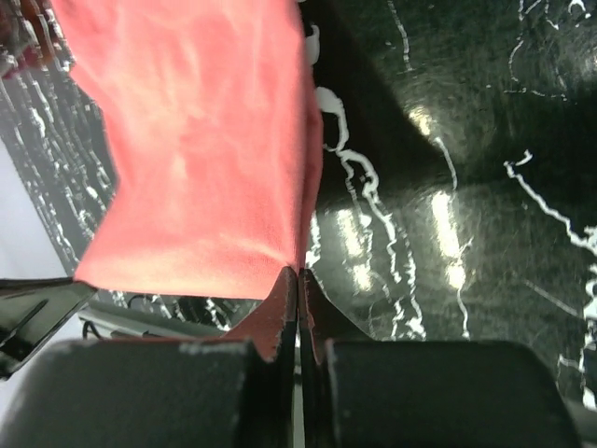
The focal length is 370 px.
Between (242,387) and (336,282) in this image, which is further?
(336,282)

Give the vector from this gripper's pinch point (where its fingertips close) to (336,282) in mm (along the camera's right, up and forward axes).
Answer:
(25, -17, 96)

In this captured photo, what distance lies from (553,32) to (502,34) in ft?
0.06

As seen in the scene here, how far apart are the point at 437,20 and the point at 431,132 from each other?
0.152 feet

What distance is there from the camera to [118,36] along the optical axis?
0.27 m

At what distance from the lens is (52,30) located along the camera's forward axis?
0.37 m

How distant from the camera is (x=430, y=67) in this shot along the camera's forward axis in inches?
6.28

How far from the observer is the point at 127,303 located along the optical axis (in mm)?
542

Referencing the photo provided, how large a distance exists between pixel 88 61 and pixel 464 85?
296 millimetres

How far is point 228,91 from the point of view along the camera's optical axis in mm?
224

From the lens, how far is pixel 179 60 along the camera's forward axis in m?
0.24

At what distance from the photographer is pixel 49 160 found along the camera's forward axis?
528 mm

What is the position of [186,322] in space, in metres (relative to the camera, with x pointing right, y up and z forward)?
(-0.136, -0.111, 0.427)

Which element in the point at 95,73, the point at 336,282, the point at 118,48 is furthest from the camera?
the point at 95,73

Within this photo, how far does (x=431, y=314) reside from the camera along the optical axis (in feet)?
0.68

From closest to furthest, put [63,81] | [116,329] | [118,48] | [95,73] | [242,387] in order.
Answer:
1. [242,387]
2. [118,48]
3. [95,73]
4. [63,81]
5. [116,329]

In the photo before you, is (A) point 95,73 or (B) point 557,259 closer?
(B) point 557,259

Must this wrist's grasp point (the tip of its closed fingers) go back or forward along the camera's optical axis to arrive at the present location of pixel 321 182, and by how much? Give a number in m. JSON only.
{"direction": "forward", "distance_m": 0.074}

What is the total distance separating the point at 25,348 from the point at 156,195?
6.87 inches

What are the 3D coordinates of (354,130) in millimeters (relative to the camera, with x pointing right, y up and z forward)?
(28, 52, 195)

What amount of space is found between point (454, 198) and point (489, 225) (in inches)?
0.78

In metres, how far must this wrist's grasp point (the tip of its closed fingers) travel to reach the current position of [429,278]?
0.09

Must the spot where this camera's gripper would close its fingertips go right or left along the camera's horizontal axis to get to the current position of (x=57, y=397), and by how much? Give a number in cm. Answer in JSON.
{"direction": "left", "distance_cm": 2.0}

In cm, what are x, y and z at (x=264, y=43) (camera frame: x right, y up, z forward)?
(-2.1, 10.1, 19.8)

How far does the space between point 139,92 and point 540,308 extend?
29.4 centimetres

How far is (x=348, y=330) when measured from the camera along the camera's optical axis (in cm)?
8.4

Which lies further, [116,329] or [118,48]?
[116,329]
